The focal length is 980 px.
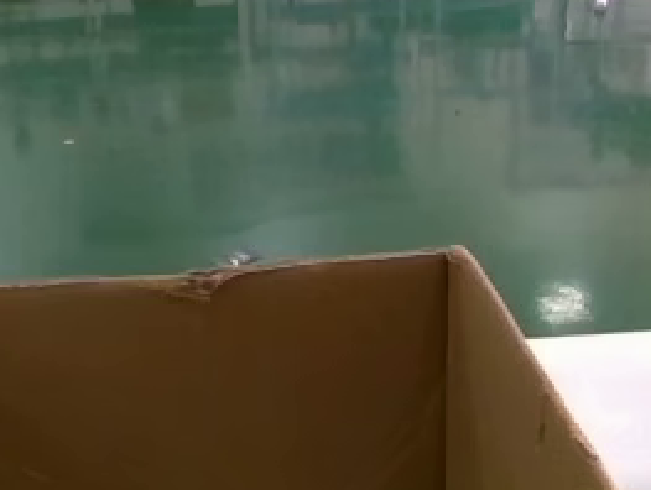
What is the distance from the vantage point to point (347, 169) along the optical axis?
126.15 inches

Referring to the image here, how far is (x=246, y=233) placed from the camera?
2789 millimetres

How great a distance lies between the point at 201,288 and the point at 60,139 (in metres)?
3.282

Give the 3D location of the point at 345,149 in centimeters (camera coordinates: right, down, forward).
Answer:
(6.5, -33.2, 336.7)

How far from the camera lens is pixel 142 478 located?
17.69 inches

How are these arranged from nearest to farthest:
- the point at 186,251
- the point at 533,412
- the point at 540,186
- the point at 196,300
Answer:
the point at 533,412 < the point at 196,300 < the point at 186,251 < the point at 540,186

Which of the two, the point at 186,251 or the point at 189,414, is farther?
the point at 186,251

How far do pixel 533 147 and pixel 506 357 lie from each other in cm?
301.5

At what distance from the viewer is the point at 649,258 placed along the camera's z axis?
2567 millimetres

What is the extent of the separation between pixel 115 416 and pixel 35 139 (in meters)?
3.292

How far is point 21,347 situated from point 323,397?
134 millimetres

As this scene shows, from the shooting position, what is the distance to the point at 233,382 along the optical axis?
434mm

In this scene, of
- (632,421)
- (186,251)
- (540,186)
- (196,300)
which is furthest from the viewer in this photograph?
(540,186)

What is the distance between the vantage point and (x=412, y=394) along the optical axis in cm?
44.7

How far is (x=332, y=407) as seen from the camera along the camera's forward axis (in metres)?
0.446

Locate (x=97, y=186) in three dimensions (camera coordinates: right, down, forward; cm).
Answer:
(-74.5, -19.0, 313.5)

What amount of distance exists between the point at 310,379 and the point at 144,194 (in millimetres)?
2692

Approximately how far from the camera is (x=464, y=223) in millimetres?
2794

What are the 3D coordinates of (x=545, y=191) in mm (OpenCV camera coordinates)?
(655, -164, 2969)

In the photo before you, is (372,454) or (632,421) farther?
(632,421)

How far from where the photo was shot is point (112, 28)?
5054 mm

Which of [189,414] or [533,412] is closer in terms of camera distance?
[533,412]

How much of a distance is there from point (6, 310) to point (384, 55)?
4086 millimetres
